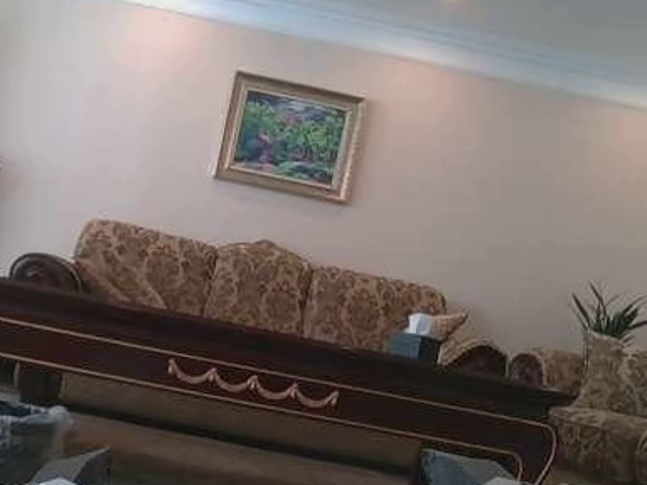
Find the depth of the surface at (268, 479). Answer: Depth: 2.244 m.
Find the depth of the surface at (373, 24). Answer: Depth: 4.150 m.
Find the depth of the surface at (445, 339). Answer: Depth: 3.180 m.
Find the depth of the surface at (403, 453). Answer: Depth: 2.879 m.
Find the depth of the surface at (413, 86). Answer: Depth: 4.143 m.
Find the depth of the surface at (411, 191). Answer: Depth: 4.053 m.
